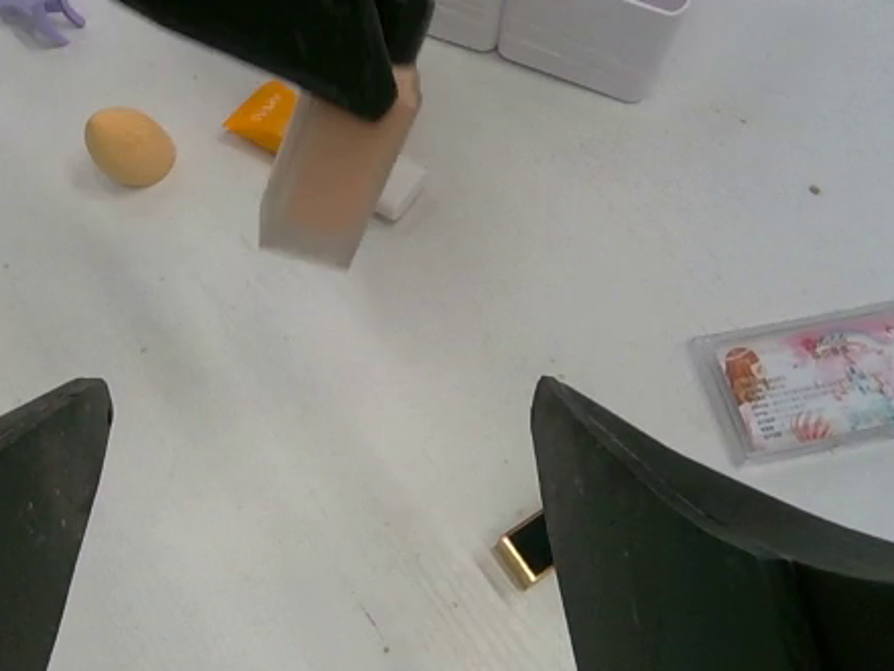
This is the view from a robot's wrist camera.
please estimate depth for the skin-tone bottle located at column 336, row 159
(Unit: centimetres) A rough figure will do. approx. 23 centimetres
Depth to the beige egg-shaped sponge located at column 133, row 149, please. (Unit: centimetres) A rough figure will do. approx. 42 centimetres
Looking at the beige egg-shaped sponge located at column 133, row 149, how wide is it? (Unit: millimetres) approx. 49 millimetres
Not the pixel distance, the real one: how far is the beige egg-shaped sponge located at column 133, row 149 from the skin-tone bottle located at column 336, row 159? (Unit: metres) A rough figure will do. approx. 0.23 metres
